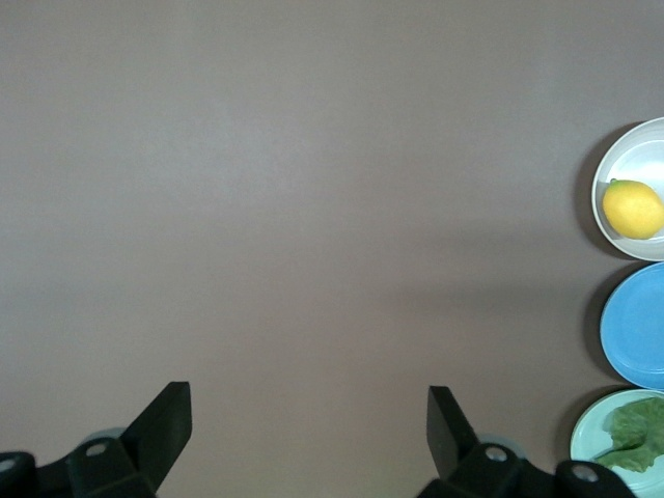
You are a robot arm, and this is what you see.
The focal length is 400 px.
the spot at pixel column 223, row 279 vs the spot at pixel column 587, row 482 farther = the spot at pixel column 223, row 279
depth at the spot at pixel column 274, row 330 = 64.1 cm
the spot at pixel column 245, row 184 camera depth = 60.9 cm
lens-to-spot at pixel column 545, row 381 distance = 62.7 cm
